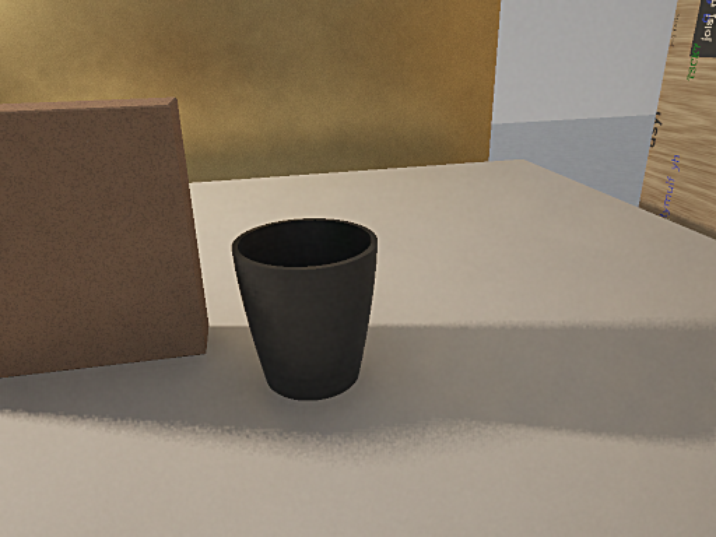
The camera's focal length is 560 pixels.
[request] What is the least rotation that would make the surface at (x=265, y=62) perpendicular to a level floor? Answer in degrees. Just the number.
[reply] 0
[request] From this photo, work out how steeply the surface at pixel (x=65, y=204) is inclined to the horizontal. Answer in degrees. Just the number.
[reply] 90
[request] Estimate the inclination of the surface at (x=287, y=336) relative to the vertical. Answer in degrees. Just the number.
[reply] 8
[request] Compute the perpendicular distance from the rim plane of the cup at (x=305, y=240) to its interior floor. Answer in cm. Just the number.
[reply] 6.1
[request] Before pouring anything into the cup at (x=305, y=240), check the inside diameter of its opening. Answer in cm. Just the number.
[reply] 5.7
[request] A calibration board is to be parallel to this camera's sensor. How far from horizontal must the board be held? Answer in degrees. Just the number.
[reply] 67
